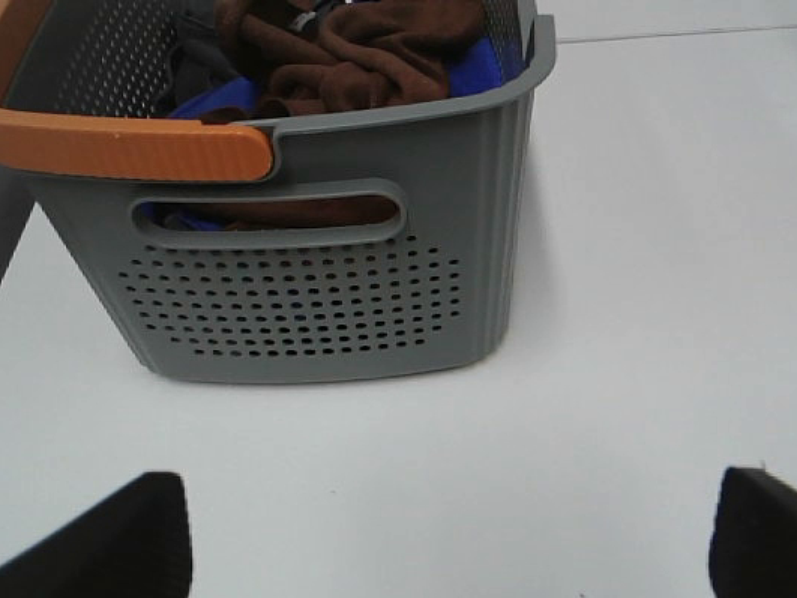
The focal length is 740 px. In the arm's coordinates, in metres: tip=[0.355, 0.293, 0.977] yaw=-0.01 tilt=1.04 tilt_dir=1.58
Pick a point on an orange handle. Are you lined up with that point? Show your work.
Orange handle: at (134, 149)
Going straight down, the gripper lands: below the picture
Gap right in the picture ≈ -0.128 m
Gap up in the picture ≈ 0.192 m
Picture right, in the arm's axes = (cos(yaw), sin(yaw)) = (cos(-0.01), sin(-0.01)) = (1.000, -0.010)
Picture up, in the arm's axes = (-sin(yaw), cos(yaw)) = (0.010, 1.000)
Move = gap right · picture right + gap up · picture up = -0.128 · (1.000, -0.010) + 0.192 · (0.010, 1.000) = (-0.126, 0.193) m
Goal = tip + move = (0.355, 0.293) + (-0.126, 0.193) = (0.229, 0.486) m
Length of the move = √((-0.126)² + 0.193²) = 0.230 m
Lined up (within 0.02 m)? 0.230 ≥ 0.02, so no
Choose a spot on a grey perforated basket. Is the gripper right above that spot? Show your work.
Grey perforated basket: at (404, 293)
Going straight down, the gripper lands: below the picture
Gap right in the picture ≈ -0.026 m
Gap up in the picture ≈ 0.204 m
Picture right, in the arm's axes = (cos(yaw), sin(yaw)) = (cos(-0.01), sin(-0.01)) = (1.000, -0.010)
Picture up, in the arm's axes = (-sin(yaw), cos(yaw)) = (0.010, 1.000)
Move = gap right · picture right + gap up · picture up = -0.026 · (1.000, -0.010) + 0.204 · (0.010, 1.000) = (-0.024, 0.204) m
Goal = tip + move = (0.355, 0.293) + (-0.024, 0.204) = (0.331, 0.497) m
Length of the move = √((-0.024)² + 0.204²) = 0.205 m
Lined up (within 0.02 m)? 0.205 ≥ 0.02, so no
